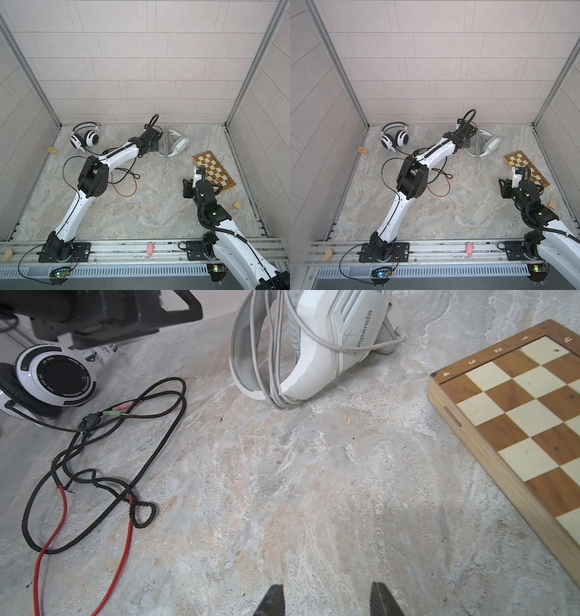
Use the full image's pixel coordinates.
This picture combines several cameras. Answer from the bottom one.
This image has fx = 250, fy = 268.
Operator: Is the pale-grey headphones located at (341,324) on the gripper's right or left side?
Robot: right
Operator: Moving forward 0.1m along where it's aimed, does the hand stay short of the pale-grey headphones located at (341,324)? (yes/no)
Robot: yes
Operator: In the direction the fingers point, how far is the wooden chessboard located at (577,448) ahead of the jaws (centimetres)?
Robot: 9.0cm
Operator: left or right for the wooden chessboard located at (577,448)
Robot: right
